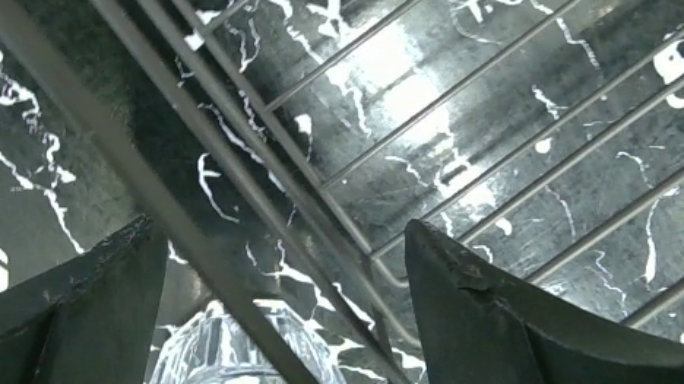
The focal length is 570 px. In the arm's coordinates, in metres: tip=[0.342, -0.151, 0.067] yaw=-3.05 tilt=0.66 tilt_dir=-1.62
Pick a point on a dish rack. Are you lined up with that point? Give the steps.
Dish rack: pixel (256, 124)
Spot straight below the gripper: (272, 180)
Gap right in the picture ≈ -0.005 m
Gap up in the picture ≈ 0.021 m
Picture right, in the arm's axes = (cos(yaw), sin(yaw)) = (cos(-3.05), sin(-3.05)) = (-0.996, -0.091)
Picture up, in the arm's axes = (-sin(yaw), cos(yaw)) = (0.091, -0.996)
Move = gap right * picture right + gap up * picture up = -0.005 * (-0.996, -0.091) + 0.021 * (0.091, -0.996) = (0.007, -0.020) m
Goal = tip + move = (0.342, -0.151) + (0.007, -0.020) = (0.349, -0.171) m
Distance to move = sqrt(0.007^2 + (-0.020)^2) = 0.021 m
Lined up (within 0.02 m)? 0.021 >= 0.02, so no
